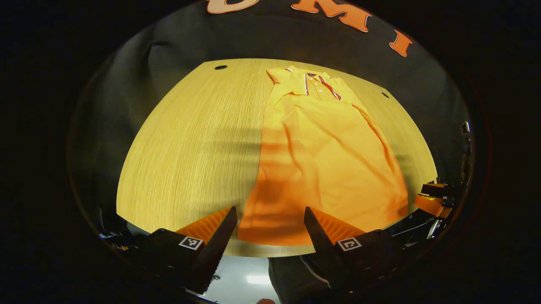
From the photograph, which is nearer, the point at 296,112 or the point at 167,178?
the point at 167,178

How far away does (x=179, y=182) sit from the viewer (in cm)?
17.8

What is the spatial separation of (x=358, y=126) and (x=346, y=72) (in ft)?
1.830

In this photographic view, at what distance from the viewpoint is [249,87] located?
12.97 inches

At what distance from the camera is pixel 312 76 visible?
401 millimetres

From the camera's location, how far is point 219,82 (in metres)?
0.350

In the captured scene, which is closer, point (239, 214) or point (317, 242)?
point (317, 242)

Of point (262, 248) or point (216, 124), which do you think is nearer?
point (262, 248)

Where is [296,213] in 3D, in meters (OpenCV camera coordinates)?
(0.035, 0.091, 0.165)

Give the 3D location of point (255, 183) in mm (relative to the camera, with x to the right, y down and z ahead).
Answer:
(-22, 48, 191)

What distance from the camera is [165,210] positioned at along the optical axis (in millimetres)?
148

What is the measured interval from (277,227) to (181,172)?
177 mm

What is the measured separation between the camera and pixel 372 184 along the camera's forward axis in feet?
0.619

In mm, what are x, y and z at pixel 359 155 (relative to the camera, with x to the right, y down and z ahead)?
(172, 3, 220)

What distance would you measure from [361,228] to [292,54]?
2.501 ft

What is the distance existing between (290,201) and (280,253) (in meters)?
0.089

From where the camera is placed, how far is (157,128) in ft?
0.765

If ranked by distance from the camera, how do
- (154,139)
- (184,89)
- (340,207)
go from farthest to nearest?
1. (184,89)
2. (154,139)
3. (340,207)

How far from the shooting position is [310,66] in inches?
19.53

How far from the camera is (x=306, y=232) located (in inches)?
5.92

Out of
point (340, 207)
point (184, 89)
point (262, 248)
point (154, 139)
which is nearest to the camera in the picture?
point (262, 248)

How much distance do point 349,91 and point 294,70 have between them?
0.222 m

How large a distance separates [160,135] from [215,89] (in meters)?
0.208
